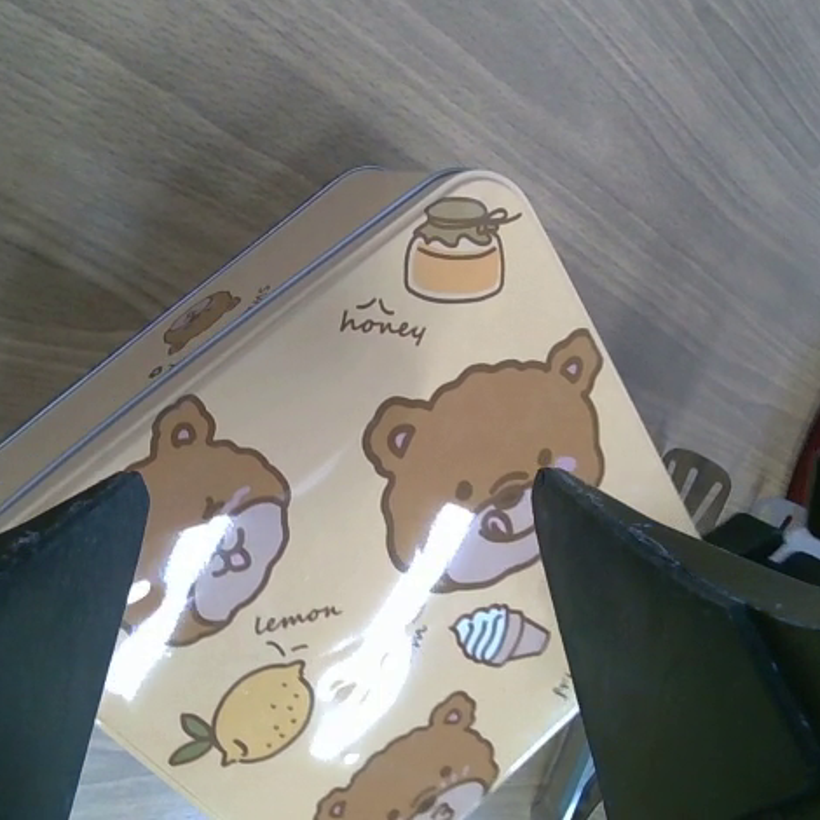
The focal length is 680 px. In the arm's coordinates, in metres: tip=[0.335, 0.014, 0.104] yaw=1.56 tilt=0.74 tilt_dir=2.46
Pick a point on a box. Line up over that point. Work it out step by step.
Box: pixel (341, 419)
Where the gripper would land: (282, 445)
Offset right in the picture: about 0.016 m
Offset up in the picture: about 0.005 m
Picture right, in the arm's axes = (cos(yaw), sin(yaw)) = (cos(1.56), sin(1.56)) = (0.011, 1.000)
Picture up, in the arm's axes = (-sin(yaw), cos(yaw)) = (-1.000, 0.011)
Move = offset right * picture right + offset up * picture up = 0.016 * (0.011, 1.000) + 0.005 * (-1.000, 0.011) = (-0.005, 0.016) m
Goal = tip + move = (0.335, 0.014) + (-0.005, 0.016) = (0.330, 0.030) m
Length of the move = sqrt((-0.005)^2 + 0.016^2) = 0.017 m
Lined up before moving (within 0.02 m)? 0.017 < 0.02, so yes
